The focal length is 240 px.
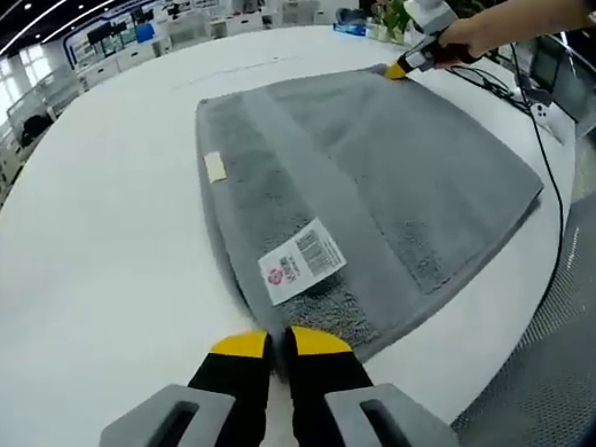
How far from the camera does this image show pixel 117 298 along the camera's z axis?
136 mm

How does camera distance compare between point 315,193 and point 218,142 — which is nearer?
point 315,193

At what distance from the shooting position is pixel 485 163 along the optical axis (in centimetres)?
20.2

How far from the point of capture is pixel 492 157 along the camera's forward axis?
0.683ft

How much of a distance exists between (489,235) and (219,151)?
0.826 feet

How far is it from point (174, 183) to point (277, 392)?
192 millimetres

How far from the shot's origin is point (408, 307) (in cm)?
12.8

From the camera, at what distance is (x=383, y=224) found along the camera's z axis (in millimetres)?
163

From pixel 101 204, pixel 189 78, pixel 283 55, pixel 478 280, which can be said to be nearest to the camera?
pixel 478 280

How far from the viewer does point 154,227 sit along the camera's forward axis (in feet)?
0.574

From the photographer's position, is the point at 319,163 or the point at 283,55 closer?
the point at 319,163

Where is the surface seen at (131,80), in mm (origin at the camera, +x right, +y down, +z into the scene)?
(-512, -439, 521)

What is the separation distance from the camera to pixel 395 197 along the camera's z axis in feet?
0.578

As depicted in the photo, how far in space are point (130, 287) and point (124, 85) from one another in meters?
0.711

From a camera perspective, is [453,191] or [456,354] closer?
[456,354]

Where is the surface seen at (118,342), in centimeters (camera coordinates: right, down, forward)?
(-12.0, 8.1, 11.7)

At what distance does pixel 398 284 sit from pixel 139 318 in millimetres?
170

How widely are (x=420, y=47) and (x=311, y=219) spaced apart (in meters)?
0.308

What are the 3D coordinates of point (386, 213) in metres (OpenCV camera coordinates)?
(0.064, -0.007, 0.168)

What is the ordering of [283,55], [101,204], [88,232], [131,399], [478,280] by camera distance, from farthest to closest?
[283,55], [101,204], [88,232], [478,280], [131,399]

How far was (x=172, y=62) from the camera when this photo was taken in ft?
1.876

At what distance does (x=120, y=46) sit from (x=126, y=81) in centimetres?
509.8

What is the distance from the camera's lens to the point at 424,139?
0.730ft
